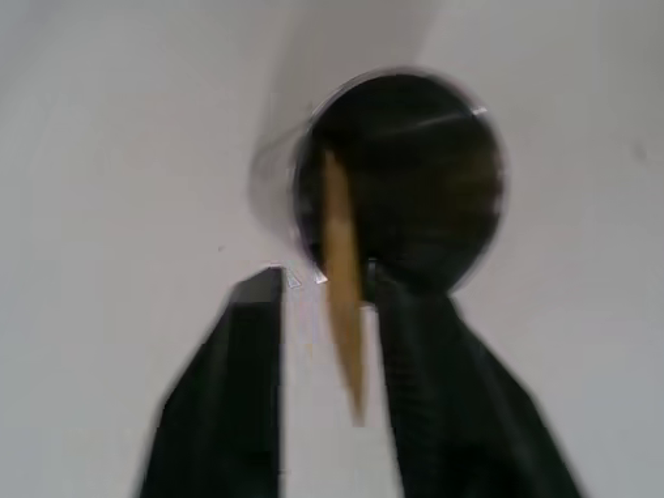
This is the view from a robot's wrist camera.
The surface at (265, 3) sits 20.8 cm from the camera.
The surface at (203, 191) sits 20.4 cm from the camera.
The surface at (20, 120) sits 18.0 cm from the camera.
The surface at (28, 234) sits 18.3 cm from the camera.
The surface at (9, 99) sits 17.8 cm from the camera.
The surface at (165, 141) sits 19.8 cm from the camera.
